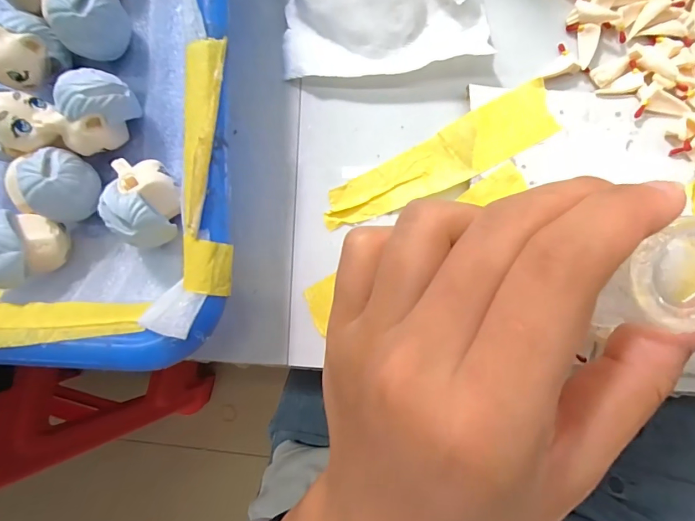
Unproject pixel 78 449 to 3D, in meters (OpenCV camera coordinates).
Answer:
(-0.389, 0.275, 0.615)

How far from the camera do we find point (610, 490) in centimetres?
27.7

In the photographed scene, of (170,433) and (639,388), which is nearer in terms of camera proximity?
(639,388)

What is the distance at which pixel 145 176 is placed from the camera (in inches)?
5.13

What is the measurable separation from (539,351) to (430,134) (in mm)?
87

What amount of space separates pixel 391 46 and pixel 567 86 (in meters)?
0.062

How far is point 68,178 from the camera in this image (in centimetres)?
13.3

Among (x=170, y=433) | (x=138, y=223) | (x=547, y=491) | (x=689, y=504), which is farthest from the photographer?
(x=170, y=433)

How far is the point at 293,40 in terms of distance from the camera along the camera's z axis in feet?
0.463

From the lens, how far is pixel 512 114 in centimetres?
12.9

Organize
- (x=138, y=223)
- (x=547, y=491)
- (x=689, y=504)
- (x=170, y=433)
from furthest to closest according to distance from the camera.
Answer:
(x=170, y=433) → (x=689, y=504) → (x=138, y=223) → (x=547, y=491)

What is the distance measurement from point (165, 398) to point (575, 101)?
0.829 metres

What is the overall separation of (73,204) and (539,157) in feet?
0.503

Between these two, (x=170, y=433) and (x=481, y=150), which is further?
(x=170, y=433)

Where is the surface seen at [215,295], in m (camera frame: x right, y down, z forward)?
(-0.038, 0.010, 0.118)

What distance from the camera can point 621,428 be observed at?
9.7 cm

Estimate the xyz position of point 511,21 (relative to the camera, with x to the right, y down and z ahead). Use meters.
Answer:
(0.058, -0.084, 0.135)

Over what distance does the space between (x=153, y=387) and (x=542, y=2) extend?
2.632ft

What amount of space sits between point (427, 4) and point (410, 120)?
0.041m

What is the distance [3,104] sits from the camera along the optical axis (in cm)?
13.2

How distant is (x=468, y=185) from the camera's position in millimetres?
132

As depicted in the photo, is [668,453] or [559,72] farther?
[668,453]

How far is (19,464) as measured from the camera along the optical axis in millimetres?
530
